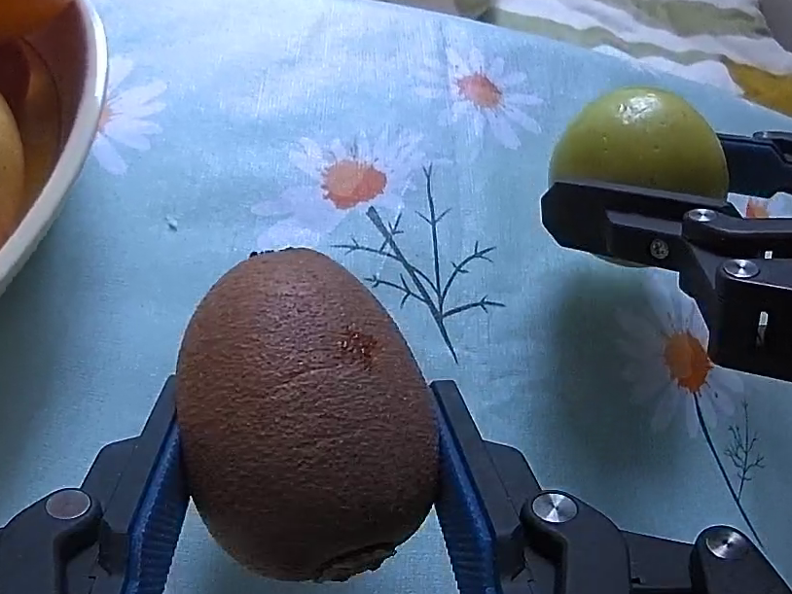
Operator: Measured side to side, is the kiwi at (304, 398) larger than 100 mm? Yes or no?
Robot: no
